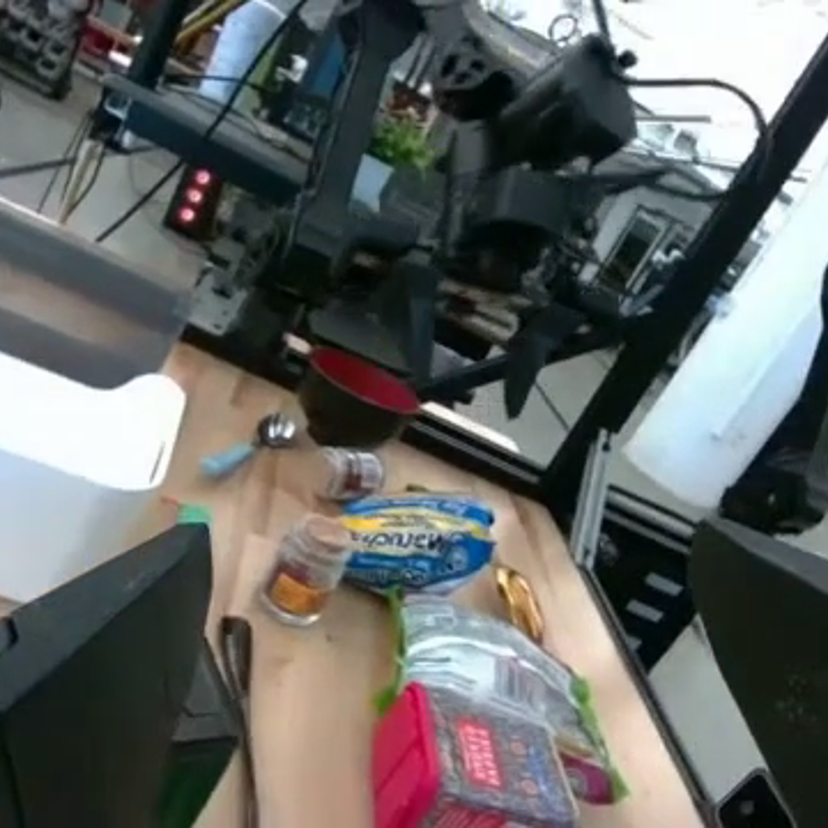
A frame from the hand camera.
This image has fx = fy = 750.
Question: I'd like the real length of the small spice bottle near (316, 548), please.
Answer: 7 centimeters.

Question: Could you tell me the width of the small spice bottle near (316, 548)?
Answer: 4 centimeters.

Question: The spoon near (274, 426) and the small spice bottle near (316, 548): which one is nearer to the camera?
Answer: The small spice bottle.

